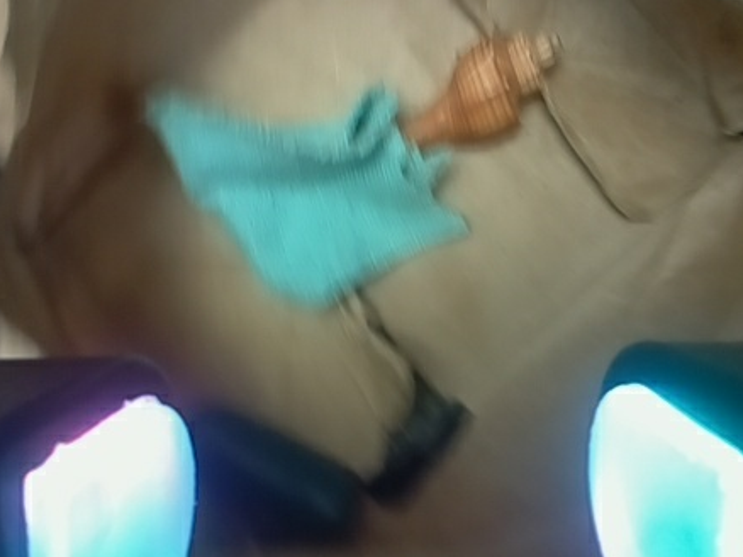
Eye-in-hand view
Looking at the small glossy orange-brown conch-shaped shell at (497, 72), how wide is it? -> Probably around 2.8 cm.
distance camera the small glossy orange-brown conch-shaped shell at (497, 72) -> Roughly 19.2 cm from the viewpoint.
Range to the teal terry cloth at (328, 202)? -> About 20.6 cm.
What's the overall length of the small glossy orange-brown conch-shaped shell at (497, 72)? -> Probably 4.9 cm.
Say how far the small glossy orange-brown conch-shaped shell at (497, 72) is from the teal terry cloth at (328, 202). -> I'd say 7.6 cm.
